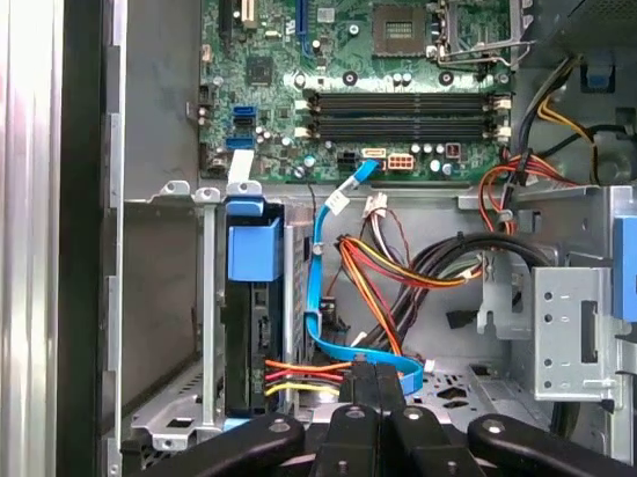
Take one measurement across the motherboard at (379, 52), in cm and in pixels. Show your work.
Real size ≈ 25.0 cm
Opposite edges: (202, 52), (525, 52)
Size in the image = 525 - 202 = 323 px
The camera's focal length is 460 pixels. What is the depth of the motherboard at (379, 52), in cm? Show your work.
Depth = focal length · real size / size in the image = 460 · 25.0 / 323 = 35.6 cm
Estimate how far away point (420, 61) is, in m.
0.362
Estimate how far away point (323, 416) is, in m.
0.115
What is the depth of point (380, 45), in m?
0.362
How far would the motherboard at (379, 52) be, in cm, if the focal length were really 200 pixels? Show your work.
Depth = focal length · real size / size in the image = 200 · 25.0 / 323 = 15.5 cm
